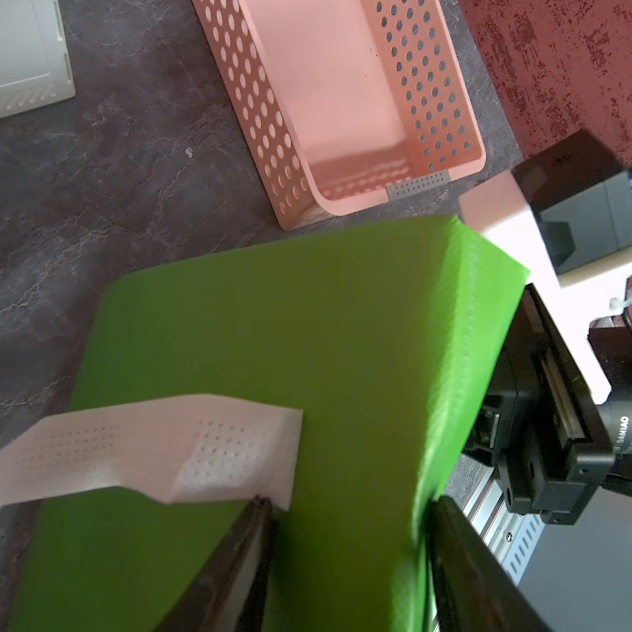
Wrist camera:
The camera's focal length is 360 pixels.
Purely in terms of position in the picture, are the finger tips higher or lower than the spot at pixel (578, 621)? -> Higher
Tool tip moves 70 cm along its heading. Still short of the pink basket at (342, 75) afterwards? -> No
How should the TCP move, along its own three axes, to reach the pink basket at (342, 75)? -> Left by 0.8 cm, up by 12.8 cm, forward by 36.8 cm
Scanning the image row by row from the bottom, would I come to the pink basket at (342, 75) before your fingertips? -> No
